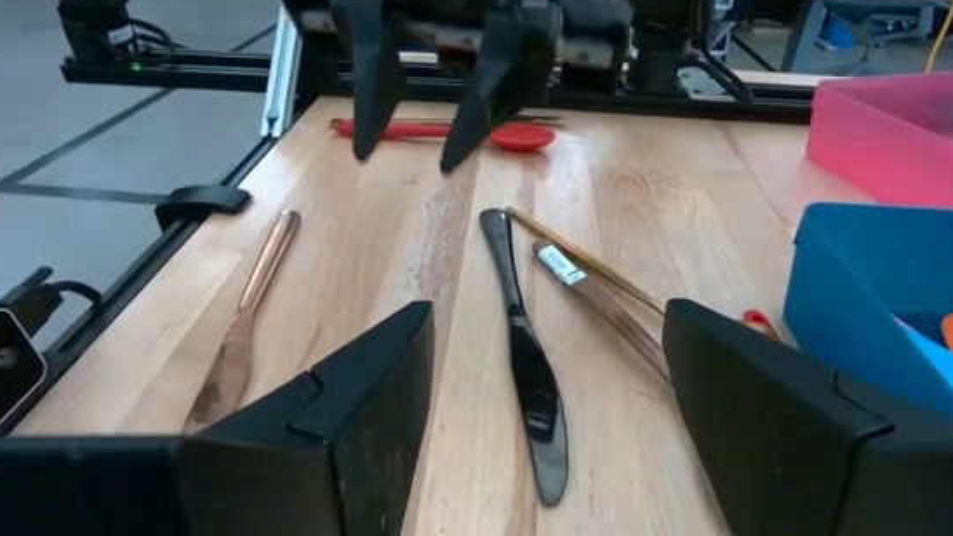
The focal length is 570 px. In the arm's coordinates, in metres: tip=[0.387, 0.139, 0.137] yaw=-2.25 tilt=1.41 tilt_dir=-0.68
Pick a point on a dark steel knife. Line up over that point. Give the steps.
Dark steel knife: pixel (526, 354)
Going straight down, the gripper lands: below the image
Offset right in the image ≈ 0.007 m
Offset up in the image ≈ 0.137 m
Image right, in the arm's axes = (cos(yaw), sin(yaw)) = (cos(-2.25), sin(-2.25)) = (-0.628, -0.778)
Image up, in the arm's axes = (-sin(yaw), cos(yaw)) = (0.778, -0.628)
Move = offset right × image right + offset up × image up = 0.007 × (-0.628, -0.778) + 0.137 × (0.778, -0.628) = (0.102, -0.091) m
New position = tip + move = (0.387, 0.139) + (0.102, -0.091) = (0.489, 0.048) m
Distance to move = √(0.102² + (-0.091)²) = 0.137 m
Lined up to begin with (within 0.02 m)? 0.137 ≥ 0.02, so no
